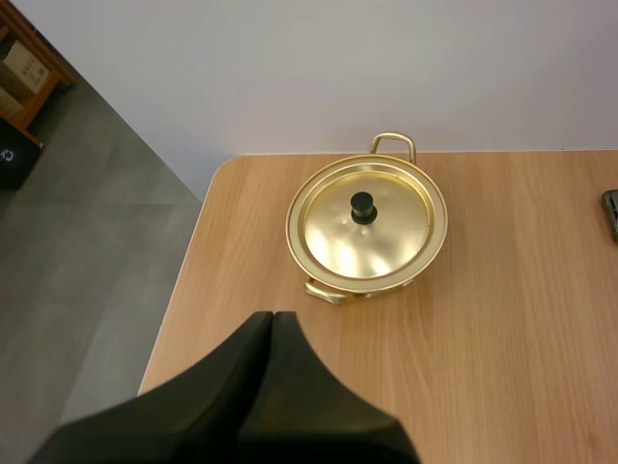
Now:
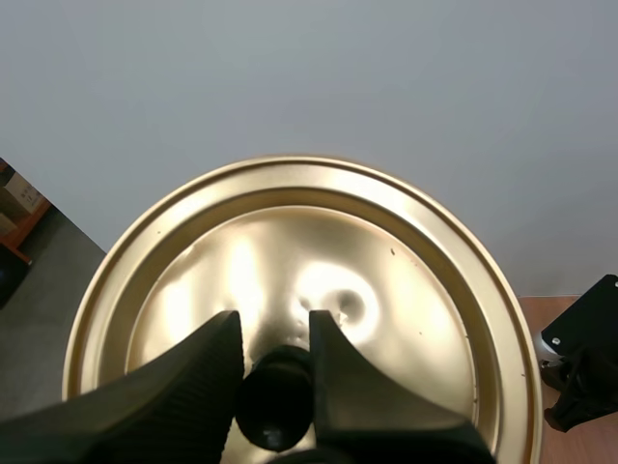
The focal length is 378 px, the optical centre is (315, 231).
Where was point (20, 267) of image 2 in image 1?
[32, 149]
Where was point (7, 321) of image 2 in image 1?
[26, 201]
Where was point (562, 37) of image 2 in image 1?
out of view
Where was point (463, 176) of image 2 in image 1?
out of view
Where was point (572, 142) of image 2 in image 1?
out of view
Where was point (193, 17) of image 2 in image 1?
out of view
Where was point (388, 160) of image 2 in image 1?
out of view
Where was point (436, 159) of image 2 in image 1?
out of view
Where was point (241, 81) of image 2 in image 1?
out of view
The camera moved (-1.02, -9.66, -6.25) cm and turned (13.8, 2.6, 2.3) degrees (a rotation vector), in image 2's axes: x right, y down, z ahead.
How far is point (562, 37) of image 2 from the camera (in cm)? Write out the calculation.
In image 1: out of view, so can't triangulate
Depth by eye ≈ 28.6 cm
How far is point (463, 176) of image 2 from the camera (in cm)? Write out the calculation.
In image 1: out of view, so can't triangulate
Depth by eye ≈ 39.1 cm
